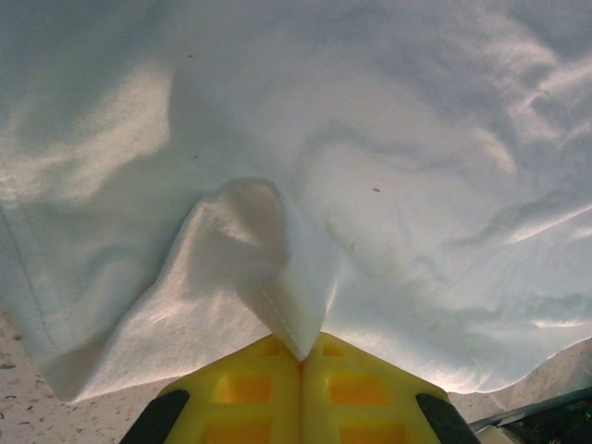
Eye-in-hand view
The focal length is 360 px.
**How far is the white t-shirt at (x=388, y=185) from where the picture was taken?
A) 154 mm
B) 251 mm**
A

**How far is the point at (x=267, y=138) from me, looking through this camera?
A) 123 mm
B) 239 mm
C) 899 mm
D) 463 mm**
A

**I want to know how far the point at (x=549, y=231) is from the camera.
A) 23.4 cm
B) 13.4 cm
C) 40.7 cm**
A

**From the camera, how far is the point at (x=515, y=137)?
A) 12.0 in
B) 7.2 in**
B

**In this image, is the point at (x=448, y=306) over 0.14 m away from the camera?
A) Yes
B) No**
A

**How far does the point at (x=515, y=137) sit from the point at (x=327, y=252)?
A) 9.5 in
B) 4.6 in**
B

